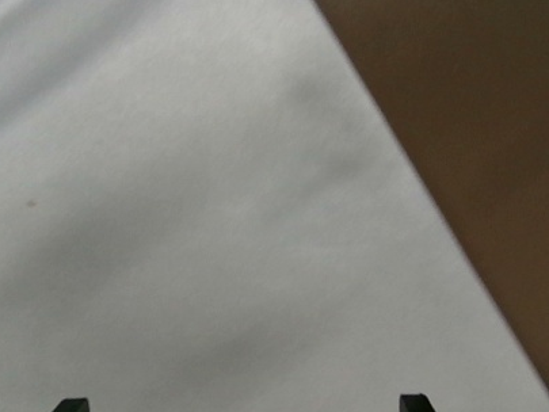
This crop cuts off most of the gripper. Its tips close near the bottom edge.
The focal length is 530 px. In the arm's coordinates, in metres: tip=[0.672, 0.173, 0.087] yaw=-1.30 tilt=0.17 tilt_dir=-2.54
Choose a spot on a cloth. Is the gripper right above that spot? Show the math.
Cloth: at (134, 194)
Where the gripper would land: (245, 285)
Gap right in the image ~ -0.048 m
Gap up in the image ~ 0.047 m
Image right, in the arm's axes = (cos(yaw), sin(yaw)) = (cos(-1.30), sin(-1.30)) = (0.267, -0.964)
Image up, in the arm's axes = (-sin(yaw), cos(yaw)) = (0.964, 0.267)
Move = gap right * image right + gap up * image up = -0.048 * (0.267, -0.964) + 0.047 * (0.964, 0.267) = (0.032, 0.059) m
Target = tip + move = (0.672, 0.173) + (0.032, 0.059) = (0.704, 0.232) m
Length of the move = sqrt(0.032**2 + 0.059**2) = 0.067 m
Lined up (within 0.02 m)? 0.067 >= 0.02, so no
